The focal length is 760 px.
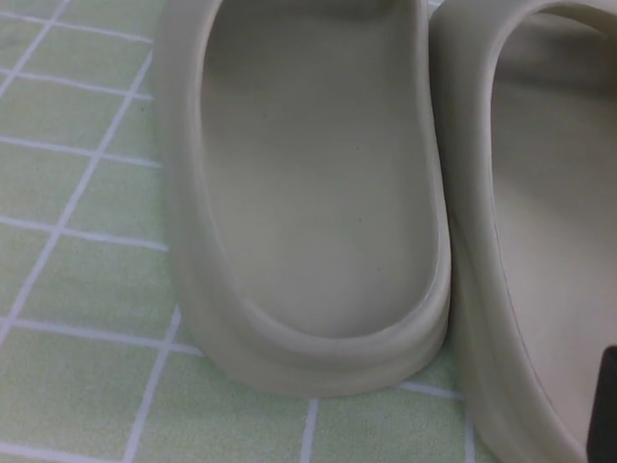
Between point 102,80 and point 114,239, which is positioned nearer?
point 114,239

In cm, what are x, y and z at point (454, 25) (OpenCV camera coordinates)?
(5.6, -7.9, 29.0)

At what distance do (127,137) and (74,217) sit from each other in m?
0.046

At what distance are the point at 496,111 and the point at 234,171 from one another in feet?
0.354

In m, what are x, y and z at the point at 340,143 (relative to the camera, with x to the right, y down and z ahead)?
(0.012, -0.033, 0.287)

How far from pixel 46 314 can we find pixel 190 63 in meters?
0.094

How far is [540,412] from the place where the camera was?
20.6 centimetres

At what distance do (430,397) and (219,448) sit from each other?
6.6 cm

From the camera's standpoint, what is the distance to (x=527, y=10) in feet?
0.836

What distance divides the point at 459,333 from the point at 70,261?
0.131m

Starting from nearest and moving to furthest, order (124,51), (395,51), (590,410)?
(590,410)
(395,51)
(124,51)

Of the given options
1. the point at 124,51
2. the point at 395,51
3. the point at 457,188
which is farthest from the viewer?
the point at 124,51

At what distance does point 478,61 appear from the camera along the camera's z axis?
0.259 m

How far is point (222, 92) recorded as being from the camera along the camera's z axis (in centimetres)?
29.9

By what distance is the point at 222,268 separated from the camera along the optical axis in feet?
0.729

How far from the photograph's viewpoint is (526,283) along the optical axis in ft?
0.814

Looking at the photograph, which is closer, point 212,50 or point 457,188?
point 457,188

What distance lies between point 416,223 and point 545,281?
1.87 inches

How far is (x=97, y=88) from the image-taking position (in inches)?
12.87

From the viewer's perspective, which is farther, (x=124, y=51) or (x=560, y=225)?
(x=124, y=51)

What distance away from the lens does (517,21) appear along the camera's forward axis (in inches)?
10.04

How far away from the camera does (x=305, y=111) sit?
30.2 centimetres

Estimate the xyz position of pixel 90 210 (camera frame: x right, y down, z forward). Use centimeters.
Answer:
(-7.8, -0.8, 27.9)
